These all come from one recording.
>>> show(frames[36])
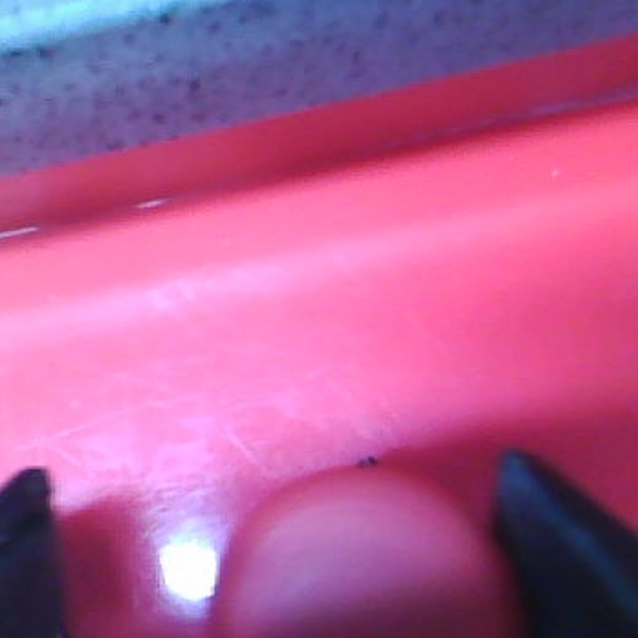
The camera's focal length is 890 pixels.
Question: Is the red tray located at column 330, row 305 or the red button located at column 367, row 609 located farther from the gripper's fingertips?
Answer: The red tray

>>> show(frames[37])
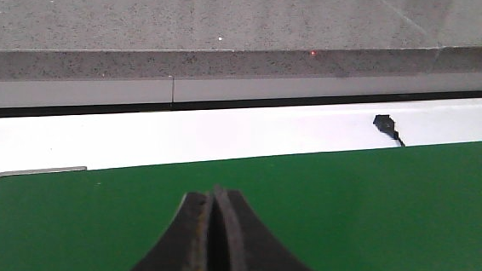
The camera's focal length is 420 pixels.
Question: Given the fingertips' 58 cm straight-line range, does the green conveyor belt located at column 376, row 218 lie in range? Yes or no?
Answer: Yes

